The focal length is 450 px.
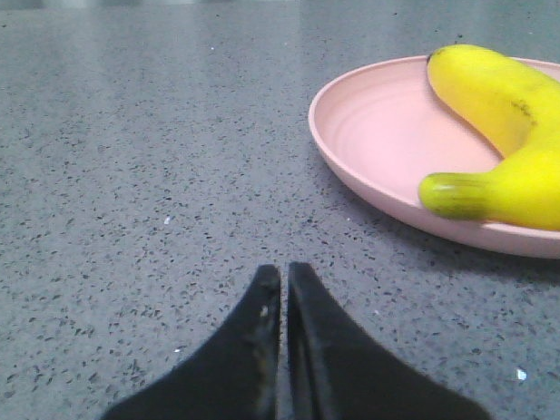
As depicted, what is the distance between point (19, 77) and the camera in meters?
0.39

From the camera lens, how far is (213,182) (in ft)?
0.80

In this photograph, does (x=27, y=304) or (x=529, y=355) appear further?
(x=27, y=304)

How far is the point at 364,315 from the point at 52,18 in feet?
1.86

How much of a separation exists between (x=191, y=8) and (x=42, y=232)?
1.545ft

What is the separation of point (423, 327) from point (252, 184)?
11.6 centimetres

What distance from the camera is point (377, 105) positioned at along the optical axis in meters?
0.30

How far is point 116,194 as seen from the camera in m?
0.24

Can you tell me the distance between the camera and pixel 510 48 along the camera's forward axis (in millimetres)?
436

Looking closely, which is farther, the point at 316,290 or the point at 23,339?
the point at 23,339

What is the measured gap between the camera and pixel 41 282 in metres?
0.19

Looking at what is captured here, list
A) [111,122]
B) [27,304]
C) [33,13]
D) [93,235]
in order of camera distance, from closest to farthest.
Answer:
1. [27,304]
2. [93,235]
3. [111,122]
4. [33,13]

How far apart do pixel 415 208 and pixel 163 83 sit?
0.868 ft

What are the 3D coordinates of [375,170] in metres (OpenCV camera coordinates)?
(0.052, -0.021, 0.244)

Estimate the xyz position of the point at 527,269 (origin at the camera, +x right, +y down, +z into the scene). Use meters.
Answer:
(0.103, 0.025, 0.190)

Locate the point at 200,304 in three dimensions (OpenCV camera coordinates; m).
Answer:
(-0.031, 0.037, 0.177)

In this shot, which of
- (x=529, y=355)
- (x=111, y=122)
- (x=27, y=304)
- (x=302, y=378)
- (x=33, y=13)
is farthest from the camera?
(x=33, y=13)

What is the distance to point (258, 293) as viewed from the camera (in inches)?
3.73

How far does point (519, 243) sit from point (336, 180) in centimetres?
10.0

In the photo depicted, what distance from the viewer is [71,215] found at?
8.83 inches

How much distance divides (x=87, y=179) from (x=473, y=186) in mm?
198

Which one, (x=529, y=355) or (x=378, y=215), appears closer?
(x=529, y=355)

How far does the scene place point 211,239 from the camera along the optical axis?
0.679 ft
